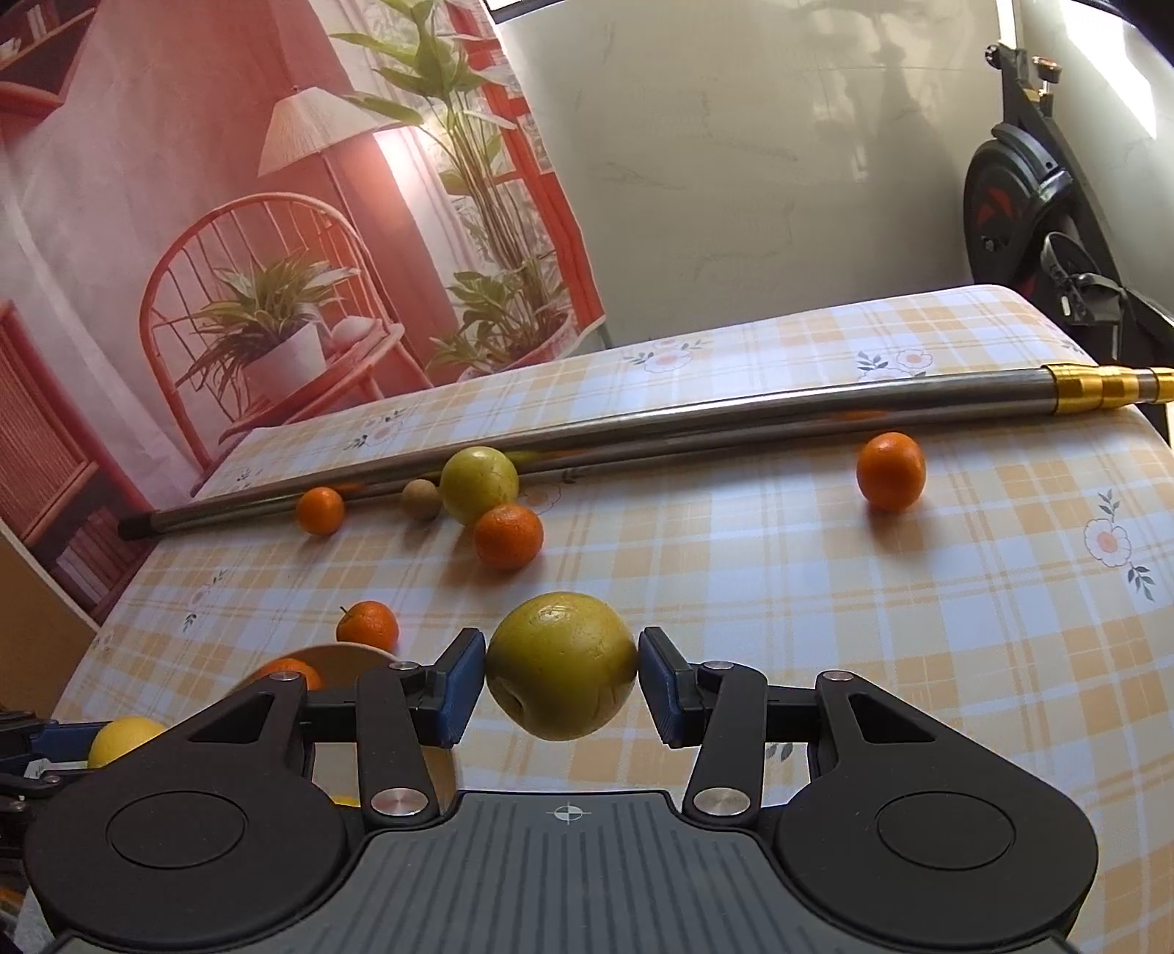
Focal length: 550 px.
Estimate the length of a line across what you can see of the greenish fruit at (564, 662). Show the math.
Real span ≈ 4.0 cm
Opposite edges: (507, 715), (617, 614)
Span in the image = √((617 - 507)² + (715 - 614)²) = 149 px
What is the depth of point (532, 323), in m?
1.101
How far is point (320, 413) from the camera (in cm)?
83.4
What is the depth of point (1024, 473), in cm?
20.9
